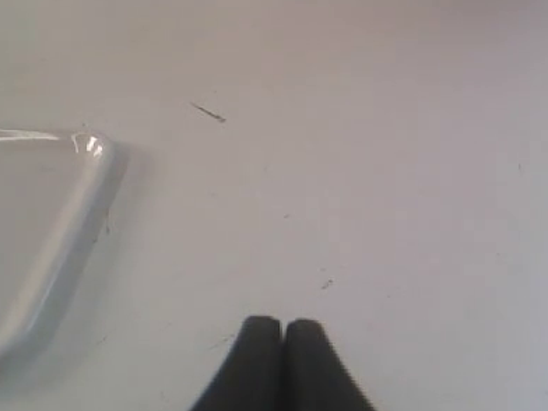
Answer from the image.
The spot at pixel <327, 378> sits 9.4cm from the camera.
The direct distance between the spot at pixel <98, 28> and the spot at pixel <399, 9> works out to 26.8cm.
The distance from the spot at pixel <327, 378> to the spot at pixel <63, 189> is 35.1cm.
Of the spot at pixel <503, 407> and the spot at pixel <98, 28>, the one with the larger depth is the spot at pixel <98, 28>.
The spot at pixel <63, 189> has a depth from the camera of 41.7cm.
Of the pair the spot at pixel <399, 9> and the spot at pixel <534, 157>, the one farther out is the spot at pixel <399, 9>.
